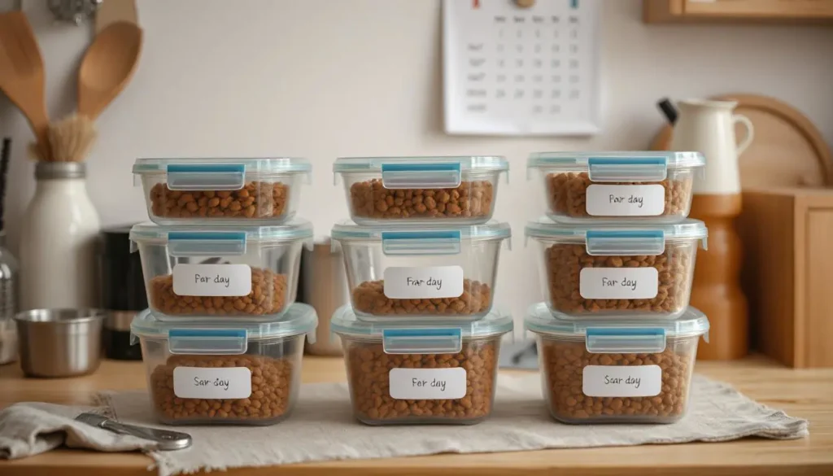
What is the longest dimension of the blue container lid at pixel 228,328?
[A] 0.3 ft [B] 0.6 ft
[B] 0.6 ft
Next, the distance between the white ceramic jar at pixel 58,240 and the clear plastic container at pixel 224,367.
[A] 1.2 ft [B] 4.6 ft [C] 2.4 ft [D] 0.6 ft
[A] 1.2 ft
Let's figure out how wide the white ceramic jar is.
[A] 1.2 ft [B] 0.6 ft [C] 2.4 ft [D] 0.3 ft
[D] 0.3 ft
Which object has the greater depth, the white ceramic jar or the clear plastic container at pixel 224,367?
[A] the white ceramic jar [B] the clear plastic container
[A] the white ceramic jar
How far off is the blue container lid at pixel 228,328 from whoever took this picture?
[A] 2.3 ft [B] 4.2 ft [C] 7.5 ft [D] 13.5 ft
[B] 4.2 ft
